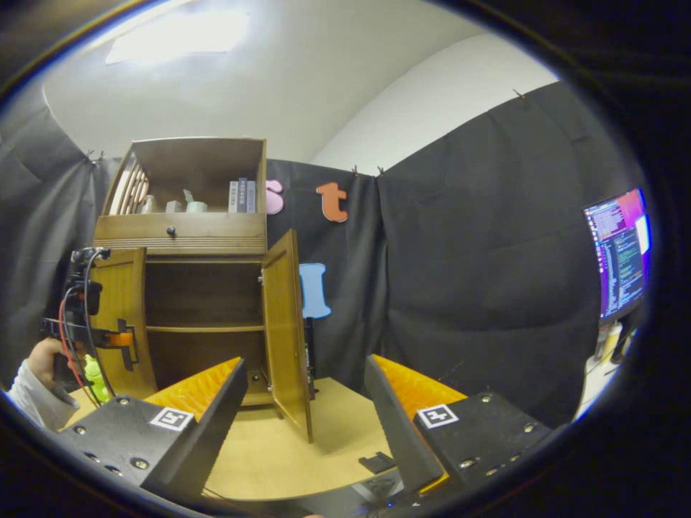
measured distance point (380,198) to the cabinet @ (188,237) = 47.2 inches
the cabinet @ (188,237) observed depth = 20.7 inches
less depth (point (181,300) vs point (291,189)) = point (181,300)
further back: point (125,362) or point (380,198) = point (380,198)
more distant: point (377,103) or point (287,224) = point (377,103)
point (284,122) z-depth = 81.8 inches
